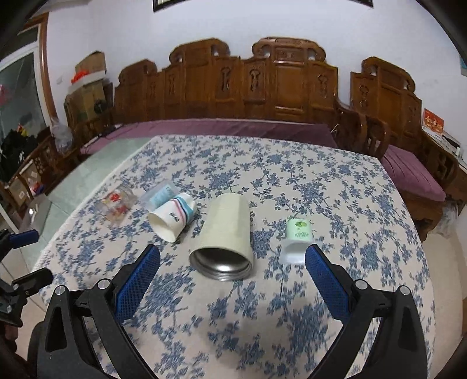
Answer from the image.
What's the minimum gripper opening that fits around the white paper cup at (174, 215)?
Options: 2.3 inches | 8.4 inches | 4.4 inches
2.3 inches
